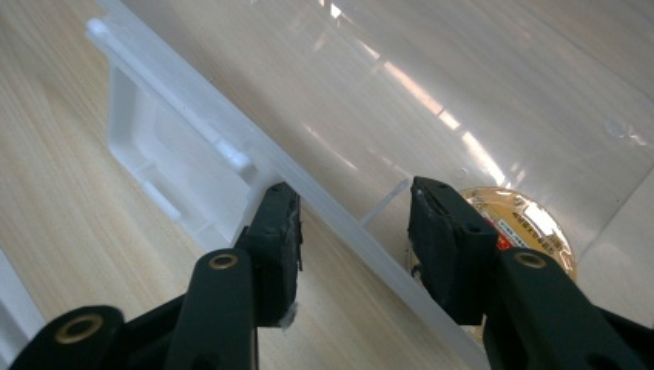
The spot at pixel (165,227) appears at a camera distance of 0.176 m.
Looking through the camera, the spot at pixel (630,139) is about 0.183 m away.
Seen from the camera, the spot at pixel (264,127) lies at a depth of 0.186 m.
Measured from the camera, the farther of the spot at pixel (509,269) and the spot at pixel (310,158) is the spot at pixel (310,158).
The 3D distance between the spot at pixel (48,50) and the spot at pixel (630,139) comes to 0.339 m.
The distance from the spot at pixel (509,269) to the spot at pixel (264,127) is 0.148 m.
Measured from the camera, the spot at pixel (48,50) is 0.199 m away.
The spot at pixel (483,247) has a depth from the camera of 0.072 m.
